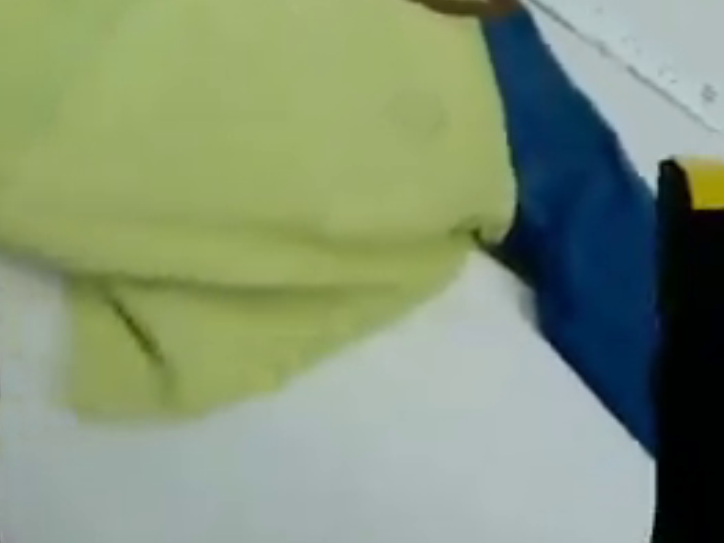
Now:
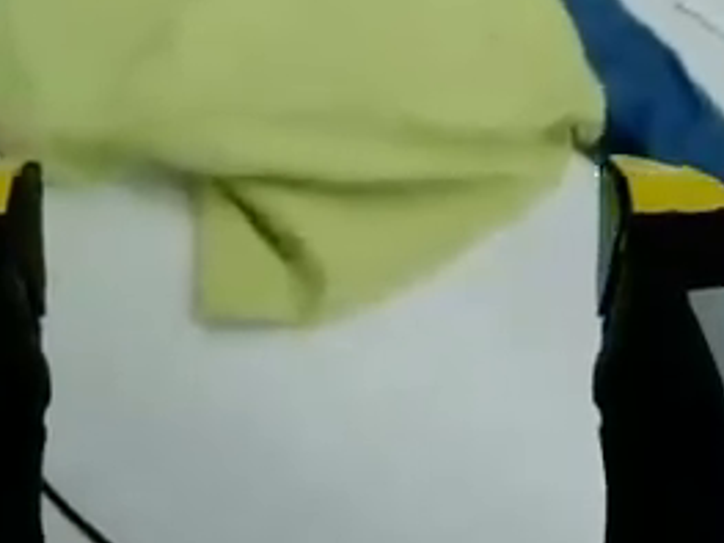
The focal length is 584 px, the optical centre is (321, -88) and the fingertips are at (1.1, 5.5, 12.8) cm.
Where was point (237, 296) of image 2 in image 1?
[107, 395]
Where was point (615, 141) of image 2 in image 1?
[521, 240]
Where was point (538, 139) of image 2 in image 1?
[436, 236]
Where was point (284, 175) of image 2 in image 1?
[165, 267]
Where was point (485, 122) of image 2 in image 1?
[382, 214]
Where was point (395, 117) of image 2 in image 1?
[285, 206]
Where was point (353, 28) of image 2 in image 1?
[255, 101]
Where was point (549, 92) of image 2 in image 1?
[460, 177]
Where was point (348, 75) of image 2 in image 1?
[242, 156]
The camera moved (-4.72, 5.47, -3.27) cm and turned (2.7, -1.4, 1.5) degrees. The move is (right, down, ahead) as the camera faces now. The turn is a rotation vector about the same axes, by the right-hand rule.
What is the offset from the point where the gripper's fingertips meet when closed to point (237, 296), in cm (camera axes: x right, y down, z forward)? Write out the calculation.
In image 1: (107, 395)
Lens distortion: too large to triangulate
Depth by eye ≈ 20.0 cm
Right of the camera ≈ -3.4 cm
Down from the camera ≈ 15.7 cm
Offset = (right, down, depth) - fingertips = (-3.4, 15.7, 20.0) - (1.1, 5.5, 12.8) = (-4.5, 10.2, 7.2) cm
Between the fingers? no
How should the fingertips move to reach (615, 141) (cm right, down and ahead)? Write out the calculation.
In image 1: (521, 240)
Lens distortion: too large to triangulate
Depth by eye ≈ 29.2 cm
Right of the camera ≈ 17.2 cm
Down from the camera ≈ 13.4 cm
Offset = (right, down, depth) - fingertips = (17.2, 13.4, 29.2) - (1.1, 5.5, 12.8) = (16.1, 7.9, 16.4) cm
Between the fingers? no
